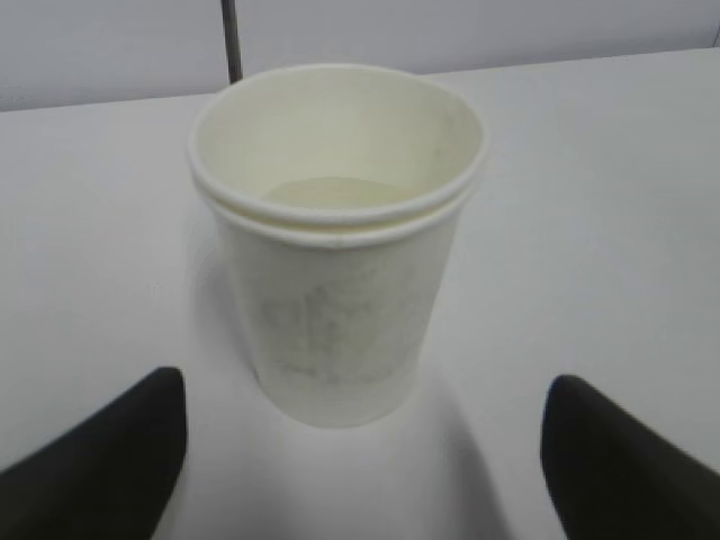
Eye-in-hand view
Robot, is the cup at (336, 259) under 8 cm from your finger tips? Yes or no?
yes
